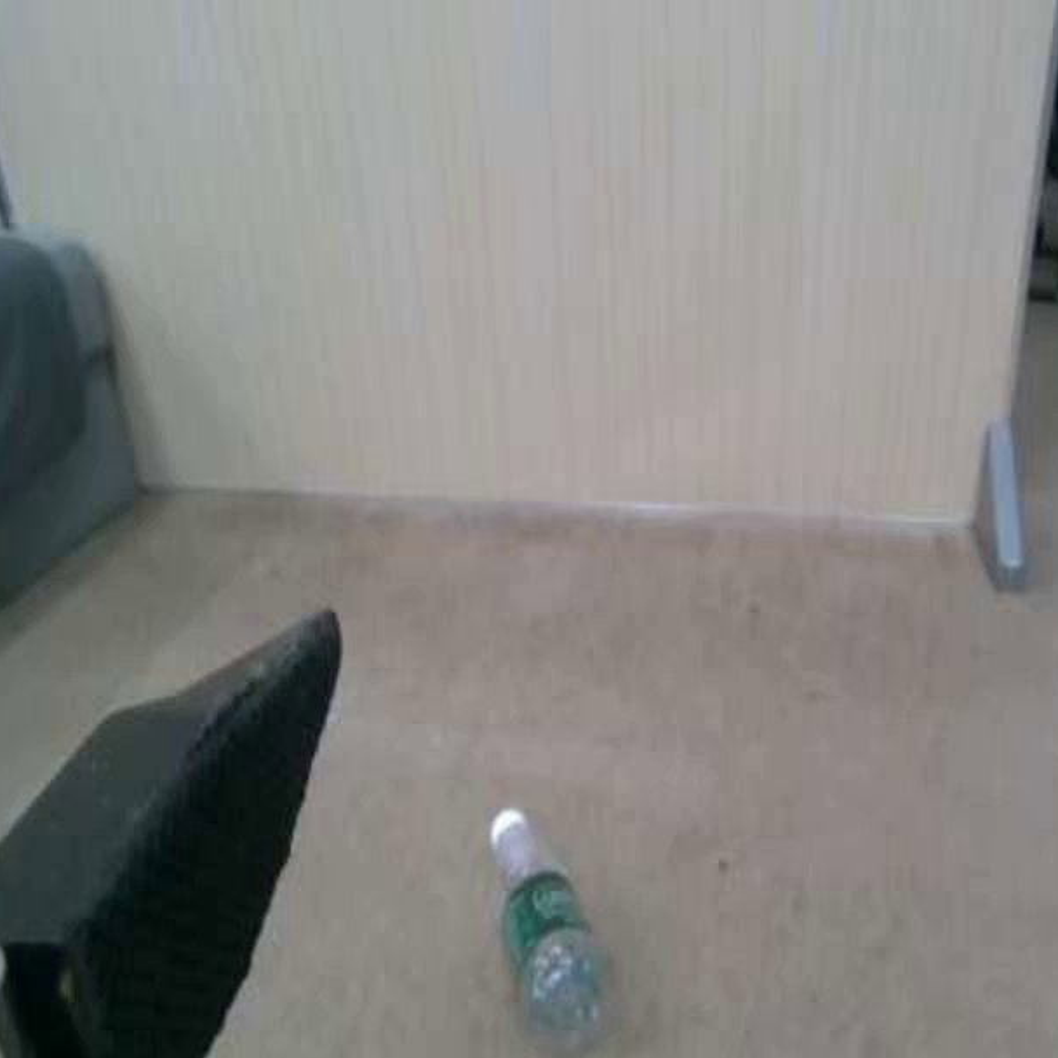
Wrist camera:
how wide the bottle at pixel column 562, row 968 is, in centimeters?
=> around 5.3 cm
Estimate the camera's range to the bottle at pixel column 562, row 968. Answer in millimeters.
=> around 545 mm
